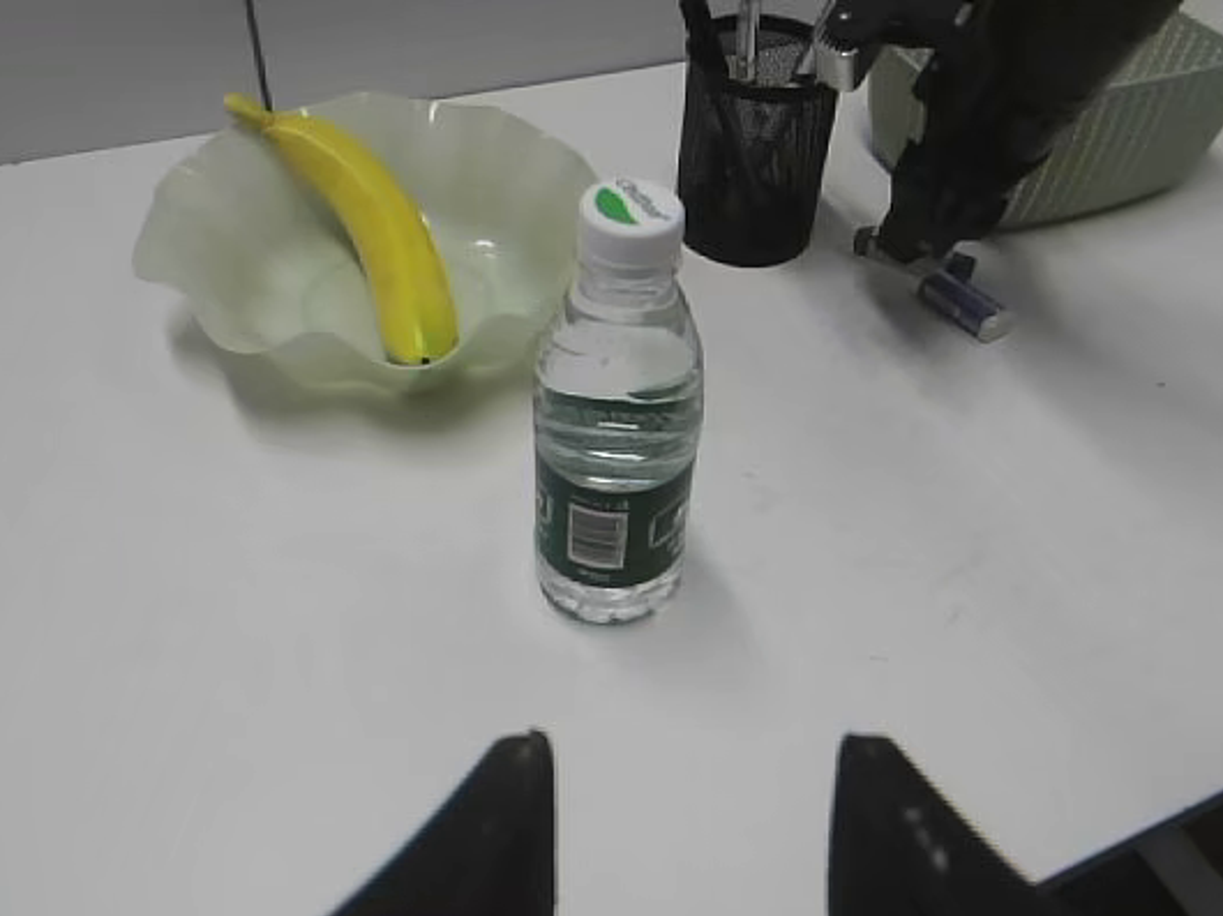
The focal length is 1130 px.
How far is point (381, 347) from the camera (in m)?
0.536
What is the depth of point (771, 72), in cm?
58.5
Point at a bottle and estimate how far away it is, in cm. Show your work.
Location: (614, 416)
Edge pixels: (534, 401), (702, 401)
Span in the image = 702 - 534 = 168 px
Physical span ~ 5.5 cm
Depth = focal length * physical span / span in the image = 1130 * 5.5 / 168 = 37.0 cm
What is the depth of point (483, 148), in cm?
59.5
